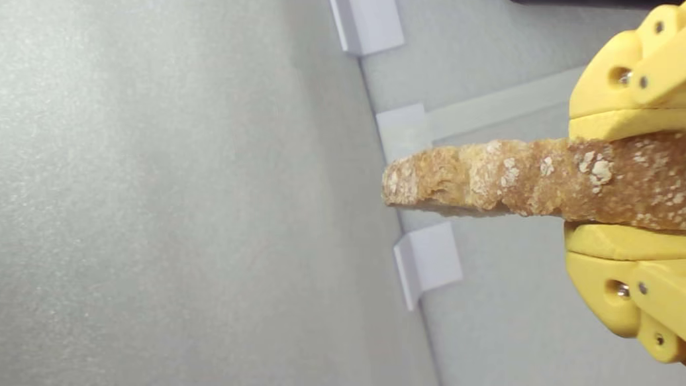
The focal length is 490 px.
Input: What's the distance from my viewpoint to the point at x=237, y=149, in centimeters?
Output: Around 46cm
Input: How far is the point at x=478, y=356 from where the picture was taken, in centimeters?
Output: Around 64cm
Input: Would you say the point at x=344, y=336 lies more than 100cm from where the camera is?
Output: No
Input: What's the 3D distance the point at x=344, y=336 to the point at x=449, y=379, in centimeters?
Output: Around 21cm
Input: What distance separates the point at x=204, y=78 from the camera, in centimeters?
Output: Around 45cm
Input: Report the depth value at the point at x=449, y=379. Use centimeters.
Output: Around 63cm
